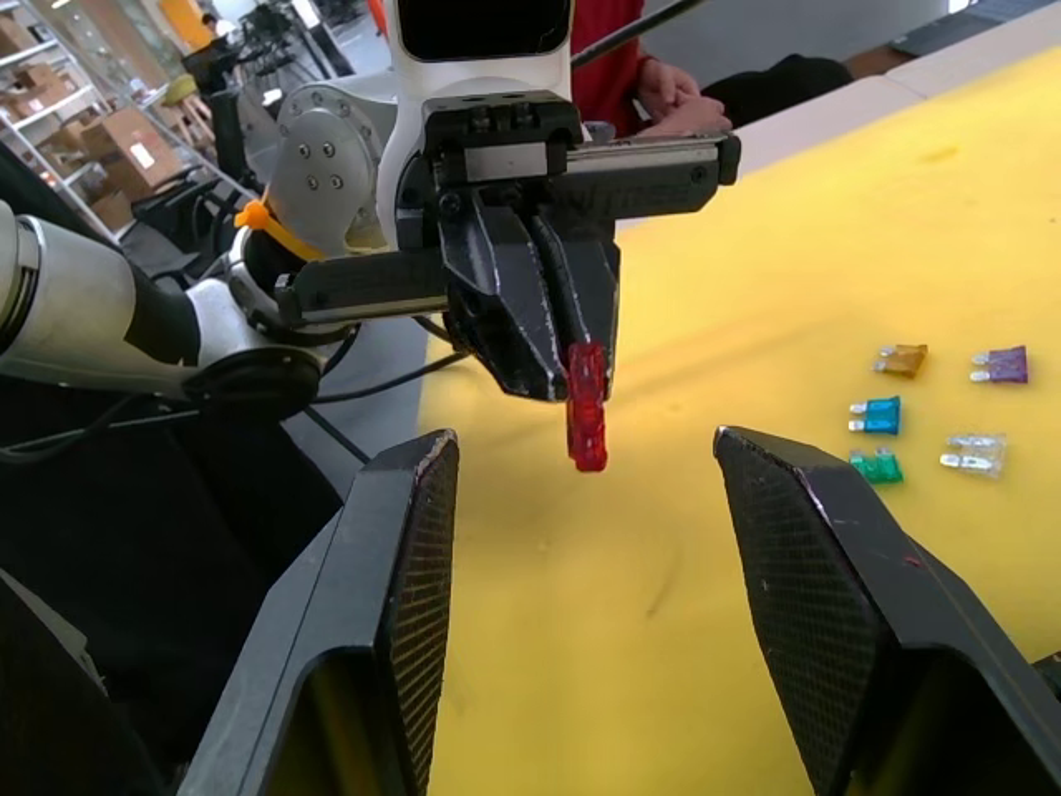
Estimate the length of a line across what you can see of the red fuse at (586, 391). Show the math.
Real size: about 1.9 cm
Opposite edges: (586, 342), (588, 471)
Apparent size = sqrt((588 - 586)^2 + (471 - 342)^2) = 129 px
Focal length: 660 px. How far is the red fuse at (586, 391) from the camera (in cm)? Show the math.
Distance from the camera = focal length * real size / apparent size = 660 * 1.9 / 129 = 9.7 cm
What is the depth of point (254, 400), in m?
0.32
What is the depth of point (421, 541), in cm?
7.1
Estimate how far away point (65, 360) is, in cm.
25.8
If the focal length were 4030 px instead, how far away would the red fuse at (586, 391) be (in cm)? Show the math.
Distance from the camera = focal length * real size / apparent size = 4030 * 1.9 / 129 = 59.4 cm
